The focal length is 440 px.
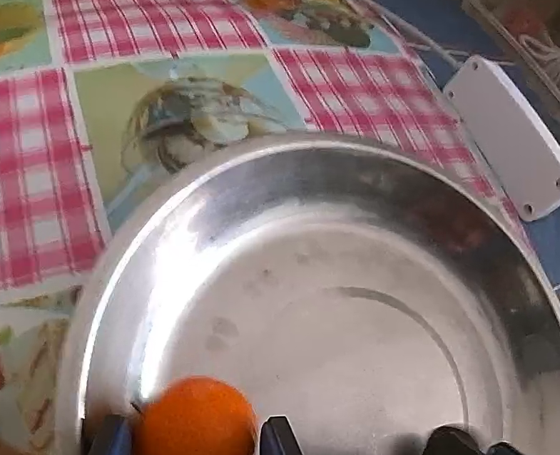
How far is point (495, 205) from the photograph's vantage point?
263mm

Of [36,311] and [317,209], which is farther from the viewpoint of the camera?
[317,209]

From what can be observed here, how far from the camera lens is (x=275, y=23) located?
10.88 inches

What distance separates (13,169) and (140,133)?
60 mm

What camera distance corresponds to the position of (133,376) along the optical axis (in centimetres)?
13.0

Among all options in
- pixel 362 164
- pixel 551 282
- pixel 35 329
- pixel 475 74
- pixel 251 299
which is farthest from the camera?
pixel 475 74

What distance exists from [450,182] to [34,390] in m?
0.199

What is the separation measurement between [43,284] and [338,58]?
0.227m

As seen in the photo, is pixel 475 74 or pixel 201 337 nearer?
pixel 201 337

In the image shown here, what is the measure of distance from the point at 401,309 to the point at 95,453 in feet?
0.487

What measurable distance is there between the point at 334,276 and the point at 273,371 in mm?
51

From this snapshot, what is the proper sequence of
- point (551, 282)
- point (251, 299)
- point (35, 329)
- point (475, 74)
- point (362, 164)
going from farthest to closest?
1. point (475, 74)
2. point (551, 282)
3. point (362, 164)
4. point (251, 299)
5. point (35, 329)

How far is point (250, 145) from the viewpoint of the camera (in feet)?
0.550

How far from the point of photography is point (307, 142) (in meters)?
0.179

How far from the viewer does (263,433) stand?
4.16 inches

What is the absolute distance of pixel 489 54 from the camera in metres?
0.404

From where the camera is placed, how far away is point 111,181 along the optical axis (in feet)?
0.585

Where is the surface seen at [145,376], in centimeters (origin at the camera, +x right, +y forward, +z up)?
(-4.5, 13.5, -5.0)

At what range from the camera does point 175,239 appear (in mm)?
149

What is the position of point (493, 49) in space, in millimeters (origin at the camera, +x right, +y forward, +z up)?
(241, 418, 203)

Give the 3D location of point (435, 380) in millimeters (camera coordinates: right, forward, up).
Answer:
(73, 182, -65)

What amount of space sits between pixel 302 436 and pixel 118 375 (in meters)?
0.073

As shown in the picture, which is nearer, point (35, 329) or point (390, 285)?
point (35, 329)
